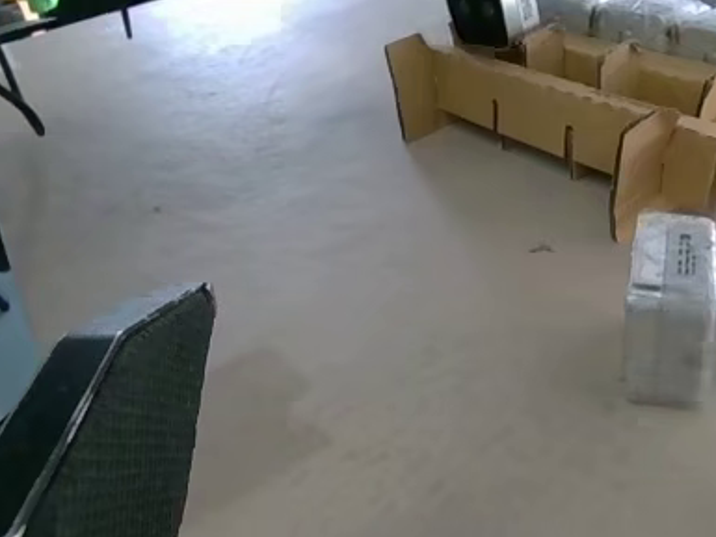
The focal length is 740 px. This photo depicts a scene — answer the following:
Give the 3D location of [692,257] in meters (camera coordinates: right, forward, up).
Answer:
(0.095, 0.203, 0.003)

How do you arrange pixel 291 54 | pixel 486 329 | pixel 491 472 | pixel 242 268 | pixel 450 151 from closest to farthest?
pixel 491 472 → pixel 486 329 → pixel 242 268 → pixel 450 151 → pixel 291 54

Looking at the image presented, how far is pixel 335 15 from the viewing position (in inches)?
22.19

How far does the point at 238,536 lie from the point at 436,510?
0.174 feet

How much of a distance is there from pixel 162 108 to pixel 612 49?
27.8 cm

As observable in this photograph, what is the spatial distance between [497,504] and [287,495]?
0.191ft

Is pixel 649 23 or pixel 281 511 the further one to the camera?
pixel 649 23

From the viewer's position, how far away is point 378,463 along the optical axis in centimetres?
21.1

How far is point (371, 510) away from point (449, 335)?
0.07m

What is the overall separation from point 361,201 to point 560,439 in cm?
16.3

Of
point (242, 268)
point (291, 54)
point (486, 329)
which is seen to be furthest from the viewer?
point (291, 54)

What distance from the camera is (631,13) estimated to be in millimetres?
343

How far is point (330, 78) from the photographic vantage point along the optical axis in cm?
46.0

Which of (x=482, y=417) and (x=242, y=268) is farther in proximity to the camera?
(x=242, y=268)

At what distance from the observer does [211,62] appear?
1.708 feet

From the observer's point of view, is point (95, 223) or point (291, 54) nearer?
point (95, 223)

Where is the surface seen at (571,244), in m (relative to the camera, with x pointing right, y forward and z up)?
(0.083, 0.281, 0.010)

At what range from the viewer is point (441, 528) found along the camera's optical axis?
0.19m

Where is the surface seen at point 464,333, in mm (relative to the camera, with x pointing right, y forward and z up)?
(36, 251, -22)

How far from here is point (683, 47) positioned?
0.32 meters

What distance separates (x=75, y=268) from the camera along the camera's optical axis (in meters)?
0.32

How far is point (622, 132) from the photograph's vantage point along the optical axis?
0.27m

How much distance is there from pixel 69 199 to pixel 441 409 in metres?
0.24
